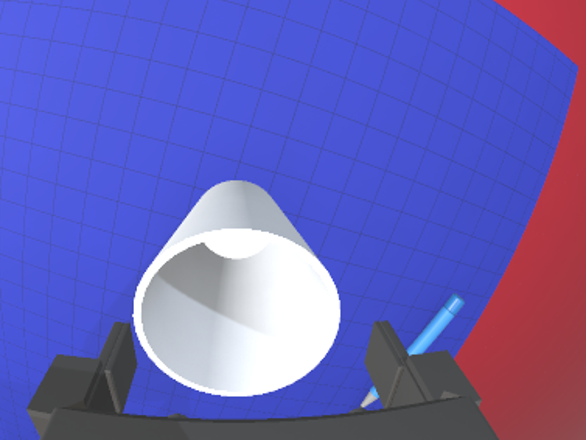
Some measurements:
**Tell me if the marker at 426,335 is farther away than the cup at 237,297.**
yes

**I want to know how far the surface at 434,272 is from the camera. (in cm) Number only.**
27.3

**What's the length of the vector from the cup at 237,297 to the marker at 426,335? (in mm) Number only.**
170

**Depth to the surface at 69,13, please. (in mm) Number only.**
172

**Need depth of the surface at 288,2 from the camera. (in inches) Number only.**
7.6

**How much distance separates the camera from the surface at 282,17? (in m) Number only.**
0.196

